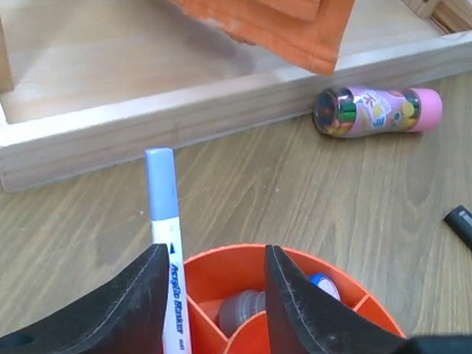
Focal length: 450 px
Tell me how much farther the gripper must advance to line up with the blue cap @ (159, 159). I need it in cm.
5.9 centimeters
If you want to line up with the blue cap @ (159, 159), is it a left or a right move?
left
